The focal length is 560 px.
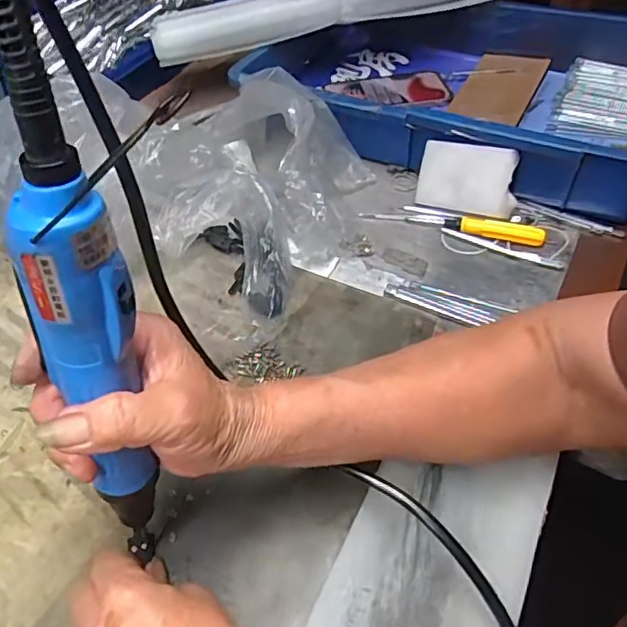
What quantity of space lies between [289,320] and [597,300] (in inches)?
8.80

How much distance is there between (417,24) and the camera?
2.093ft

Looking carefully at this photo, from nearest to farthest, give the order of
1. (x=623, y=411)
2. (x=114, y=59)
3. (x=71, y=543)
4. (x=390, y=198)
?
(x=623, y=411) < (x=71, y=543) < (x=390, y=198) < (x=114, y=59)

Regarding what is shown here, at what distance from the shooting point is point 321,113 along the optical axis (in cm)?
50.5

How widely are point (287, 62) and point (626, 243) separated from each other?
423 mm

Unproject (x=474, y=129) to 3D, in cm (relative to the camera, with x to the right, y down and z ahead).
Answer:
(13.9, -16.3, 49.2)

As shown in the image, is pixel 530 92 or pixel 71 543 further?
pixel 530 92

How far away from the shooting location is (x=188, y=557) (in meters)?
0.346

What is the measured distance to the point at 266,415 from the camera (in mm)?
281

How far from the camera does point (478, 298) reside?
18.24 inches

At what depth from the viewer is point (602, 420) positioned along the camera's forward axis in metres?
0.311

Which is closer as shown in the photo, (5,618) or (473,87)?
(5,618)

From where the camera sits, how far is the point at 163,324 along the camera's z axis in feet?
0.848

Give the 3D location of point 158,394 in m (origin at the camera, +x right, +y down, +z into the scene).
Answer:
(-0.067, 0.034, 0.237)

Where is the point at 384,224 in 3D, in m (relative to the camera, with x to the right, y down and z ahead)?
(0.065, -0.086, 0.528)

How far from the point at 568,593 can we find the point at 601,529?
0.058 m

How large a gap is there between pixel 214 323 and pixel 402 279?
0.163 meters

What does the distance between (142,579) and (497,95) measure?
0.598 meters

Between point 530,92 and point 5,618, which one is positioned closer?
point 5,618

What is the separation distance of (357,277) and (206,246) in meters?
0.143

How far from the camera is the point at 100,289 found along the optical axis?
19.5cm

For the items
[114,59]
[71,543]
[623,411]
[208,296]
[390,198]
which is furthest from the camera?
[114,59]

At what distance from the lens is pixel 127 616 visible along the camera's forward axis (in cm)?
26.1
